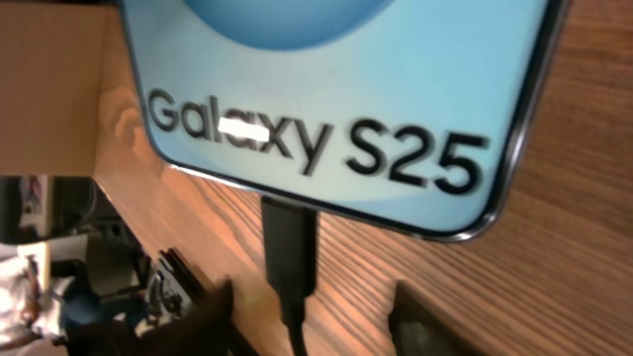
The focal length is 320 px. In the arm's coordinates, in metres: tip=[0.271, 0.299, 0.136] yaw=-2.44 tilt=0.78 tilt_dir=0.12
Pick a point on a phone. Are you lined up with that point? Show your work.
Phone: pixel (346, 105)
Where the gripper would land if it went straight down: (458, 225)
Error right in the image ≈ 0.033 m (measured parallel to the ground, though from here the point appears left of the landing spot)
Error up in the image ≈ 0.047 m
Image right, in the arm's axes = (cos(yaw), sin(yaw)) = (cos(-2.44), sin(-2.44)) = (-0.764, -0.645)
Image up, in the arm's axes = (-sin(yaw), cos(yaw)) = (0.645, -0.764)
Move = error right × image right + error up × image up = 0.033 × (-0.764, -0.645) + 0.047 × (0.645, -0.764) = (0.005, -0.057) m
New position = tip + move = (0.271, 0.299) + (0.005, -0.057) = (0.276, 0.242) m
Distance to move = √(0.005² + (-0.057)²) = 0.057 m
Lined up (within 0.02 m)? 0.057 ≥ 0.02, so no
